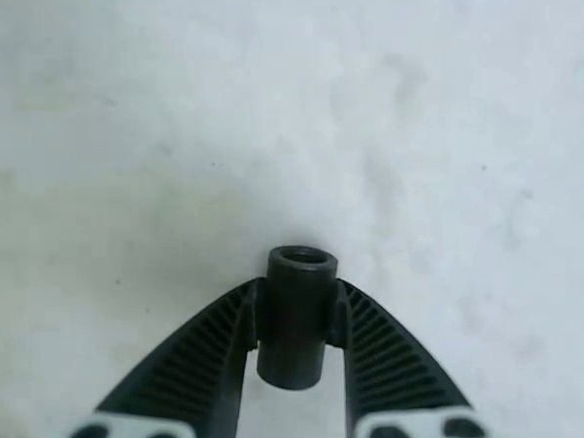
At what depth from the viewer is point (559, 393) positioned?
0.434 feet

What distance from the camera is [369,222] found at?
0.115 metres

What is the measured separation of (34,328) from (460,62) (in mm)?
139

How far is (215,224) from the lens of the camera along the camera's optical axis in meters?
0.118

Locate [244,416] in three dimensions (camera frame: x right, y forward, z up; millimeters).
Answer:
(-16, 146, -65)

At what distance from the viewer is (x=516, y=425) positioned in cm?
13.8

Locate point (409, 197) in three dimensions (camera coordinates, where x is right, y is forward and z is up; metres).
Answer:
(0.030, 0.111, 0.005)

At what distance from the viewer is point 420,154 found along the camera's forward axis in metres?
0.106

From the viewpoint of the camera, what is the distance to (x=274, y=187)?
0.113 m

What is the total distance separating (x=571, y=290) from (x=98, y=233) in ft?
0.423

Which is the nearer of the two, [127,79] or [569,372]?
[127,79]

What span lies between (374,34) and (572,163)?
5.7 centimetres

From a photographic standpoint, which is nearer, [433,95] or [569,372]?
[433,95]

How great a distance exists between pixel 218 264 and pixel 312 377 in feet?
0.134

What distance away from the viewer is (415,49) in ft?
0.319

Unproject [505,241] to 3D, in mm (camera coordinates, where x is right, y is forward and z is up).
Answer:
(56, 114, -6)

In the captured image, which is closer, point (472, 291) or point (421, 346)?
point (421, 346)

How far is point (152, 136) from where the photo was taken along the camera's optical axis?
11.0 centimetres

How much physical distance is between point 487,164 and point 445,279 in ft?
0.109

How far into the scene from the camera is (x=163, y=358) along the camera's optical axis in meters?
0.095

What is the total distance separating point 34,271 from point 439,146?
11.5 cm
